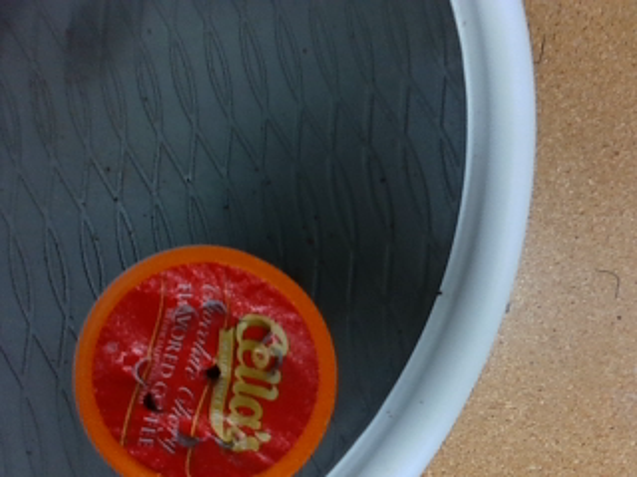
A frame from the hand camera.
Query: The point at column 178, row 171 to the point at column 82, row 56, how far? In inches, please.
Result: About 1.6 in, straight-line.
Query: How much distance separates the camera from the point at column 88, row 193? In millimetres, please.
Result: Roughly 168 mm from the viewpoint.
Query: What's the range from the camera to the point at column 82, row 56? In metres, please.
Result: Roughly 0.169 m.
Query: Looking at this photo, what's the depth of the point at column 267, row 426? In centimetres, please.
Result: The depth is 12.0 cm.
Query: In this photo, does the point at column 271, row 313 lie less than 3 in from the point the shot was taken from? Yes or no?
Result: no
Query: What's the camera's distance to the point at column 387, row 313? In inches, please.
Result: Around 6.4 in.
